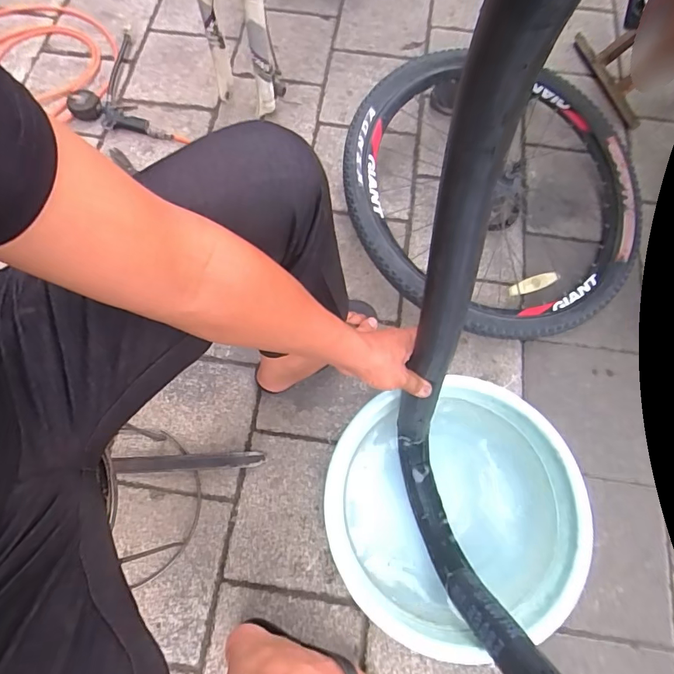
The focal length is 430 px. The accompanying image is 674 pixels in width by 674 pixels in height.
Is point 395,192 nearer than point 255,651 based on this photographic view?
No

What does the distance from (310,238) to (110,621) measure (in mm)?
388

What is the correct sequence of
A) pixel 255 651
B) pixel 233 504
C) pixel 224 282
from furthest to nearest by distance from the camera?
pixel 233 504, pixel 255 651, pixel 224 282

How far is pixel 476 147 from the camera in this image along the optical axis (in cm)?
34.7

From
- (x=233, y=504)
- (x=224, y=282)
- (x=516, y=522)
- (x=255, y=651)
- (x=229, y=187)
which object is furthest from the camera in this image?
(x=233, y=504)

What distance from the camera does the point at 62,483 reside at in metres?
0.395

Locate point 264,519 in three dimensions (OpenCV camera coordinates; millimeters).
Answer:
(-126, 319, 751)

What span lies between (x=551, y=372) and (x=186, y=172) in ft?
2.481

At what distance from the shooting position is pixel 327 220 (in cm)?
47.4

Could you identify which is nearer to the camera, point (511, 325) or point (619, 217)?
point (511, 325)

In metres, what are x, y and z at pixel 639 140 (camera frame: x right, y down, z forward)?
(0.727, -0.473, 1.034)

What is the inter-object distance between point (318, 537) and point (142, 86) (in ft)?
3.681

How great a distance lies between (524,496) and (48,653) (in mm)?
629

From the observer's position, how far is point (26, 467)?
14.15 inches

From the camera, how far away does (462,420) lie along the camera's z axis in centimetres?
73.1

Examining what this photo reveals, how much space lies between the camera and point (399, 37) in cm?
116.4

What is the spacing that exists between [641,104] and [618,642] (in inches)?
45.68

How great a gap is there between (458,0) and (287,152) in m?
1.211

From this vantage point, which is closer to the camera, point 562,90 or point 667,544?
point 667,544

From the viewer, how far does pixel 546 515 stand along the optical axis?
2.168ft

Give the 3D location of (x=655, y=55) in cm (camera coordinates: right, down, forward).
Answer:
(75.1, -66.4, 101.3)

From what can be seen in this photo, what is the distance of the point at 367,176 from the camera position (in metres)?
0.839

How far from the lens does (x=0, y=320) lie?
1.176ft
